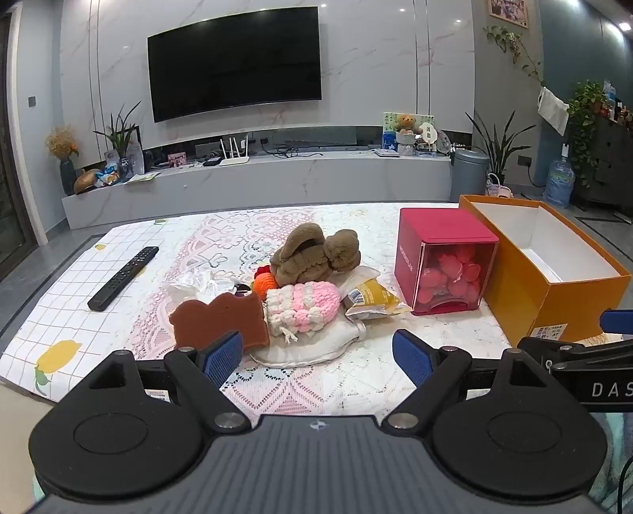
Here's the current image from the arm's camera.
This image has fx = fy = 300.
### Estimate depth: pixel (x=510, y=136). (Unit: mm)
1643

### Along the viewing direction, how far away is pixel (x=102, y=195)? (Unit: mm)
1756

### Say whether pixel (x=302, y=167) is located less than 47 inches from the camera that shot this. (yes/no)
no

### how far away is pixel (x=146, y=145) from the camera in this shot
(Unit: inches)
72.3

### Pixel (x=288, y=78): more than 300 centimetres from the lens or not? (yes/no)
no

